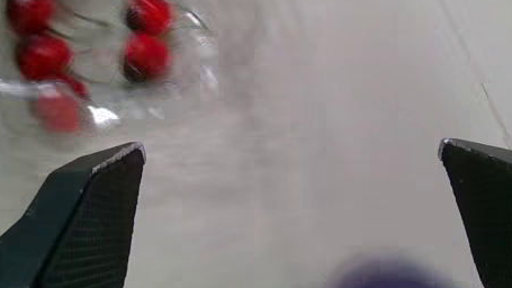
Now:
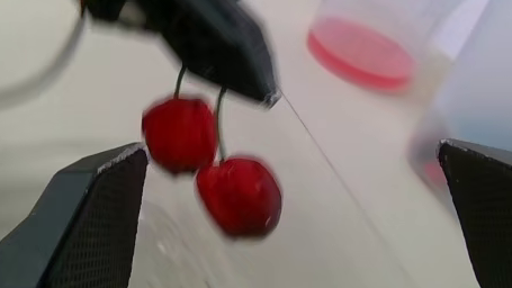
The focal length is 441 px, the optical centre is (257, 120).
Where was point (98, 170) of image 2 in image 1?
on the gripper
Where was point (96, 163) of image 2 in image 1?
on the gripper
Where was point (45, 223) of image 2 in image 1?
on the gripper
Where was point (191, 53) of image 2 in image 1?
moved
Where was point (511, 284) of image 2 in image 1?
on the gripper
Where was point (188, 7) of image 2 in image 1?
out of view
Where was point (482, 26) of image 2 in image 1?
out of view
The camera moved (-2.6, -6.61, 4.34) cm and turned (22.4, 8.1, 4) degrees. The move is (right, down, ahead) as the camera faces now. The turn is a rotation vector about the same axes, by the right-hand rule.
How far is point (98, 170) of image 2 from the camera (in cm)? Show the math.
Same point in image 1: it moves with the camera, so can't triangulate
Estimated depth: about 7.4 cm
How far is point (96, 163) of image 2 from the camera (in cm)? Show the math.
Same point in image 1: it moves with the camera, so can't triangulate
Estimated depth: about 7.7 cm
